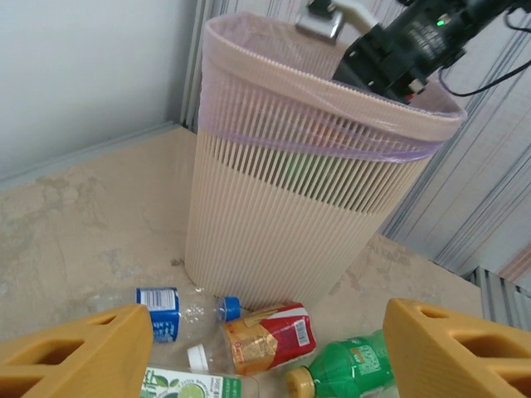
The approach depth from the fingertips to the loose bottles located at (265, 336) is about 16.2 cm.
